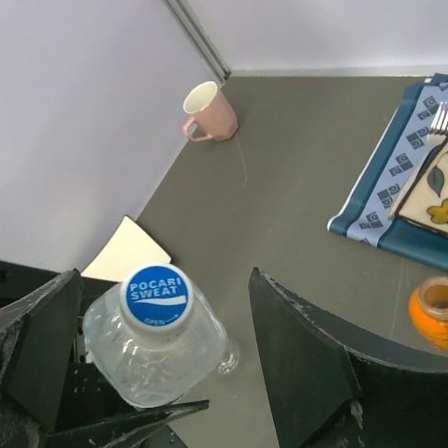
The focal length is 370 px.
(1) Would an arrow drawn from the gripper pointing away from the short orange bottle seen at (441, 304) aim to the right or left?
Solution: left
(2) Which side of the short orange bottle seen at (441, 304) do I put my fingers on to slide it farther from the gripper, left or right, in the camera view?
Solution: left
